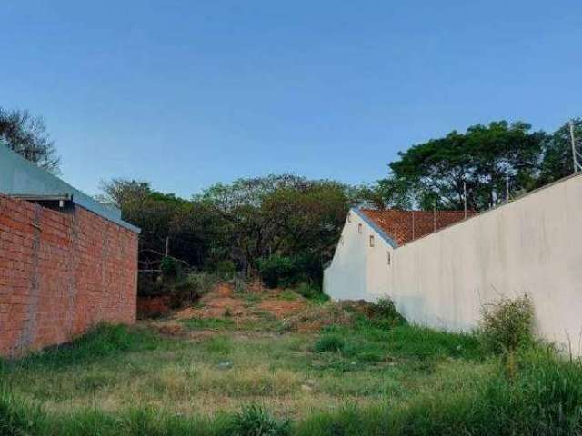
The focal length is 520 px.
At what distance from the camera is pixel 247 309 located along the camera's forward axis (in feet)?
61.1

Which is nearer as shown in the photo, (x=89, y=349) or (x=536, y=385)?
(x=536, y=385)

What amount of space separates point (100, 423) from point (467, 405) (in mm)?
2729

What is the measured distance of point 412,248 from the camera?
42.6ft

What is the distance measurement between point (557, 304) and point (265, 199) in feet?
65.1

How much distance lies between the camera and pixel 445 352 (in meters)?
8.19

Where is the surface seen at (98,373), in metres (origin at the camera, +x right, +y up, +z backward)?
(-2.29, -1.85, -6.18)

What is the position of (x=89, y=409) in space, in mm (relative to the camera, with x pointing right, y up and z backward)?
(-1576, -1498, -4066)

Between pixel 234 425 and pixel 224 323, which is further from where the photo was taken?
pixel 224 323

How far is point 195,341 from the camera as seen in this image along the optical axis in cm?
1038

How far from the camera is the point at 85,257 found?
9688 millimetres

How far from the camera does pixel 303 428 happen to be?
3.78 m

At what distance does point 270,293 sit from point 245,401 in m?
17.9

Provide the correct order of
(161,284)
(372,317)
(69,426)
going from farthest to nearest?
(161,284)
(372,317)
(69,426)

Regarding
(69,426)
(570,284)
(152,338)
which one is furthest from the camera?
(152,338)

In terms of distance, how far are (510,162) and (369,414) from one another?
20.6 meters

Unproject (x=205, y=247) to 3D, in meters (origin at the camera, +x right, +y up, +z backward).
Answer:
(-4.52, -1.55, -27.31)

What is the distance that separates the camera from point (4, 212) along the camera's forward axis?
6.50 metres

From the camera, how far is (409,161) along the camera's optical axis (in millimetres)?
24969

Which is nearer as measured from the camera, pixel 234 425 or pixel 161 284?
pixel 234 425

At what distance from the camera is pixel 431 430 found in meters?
3.79

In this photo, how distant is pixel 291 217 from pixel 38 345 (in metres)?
18.9

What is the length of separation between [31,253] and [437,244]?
7.78 meters
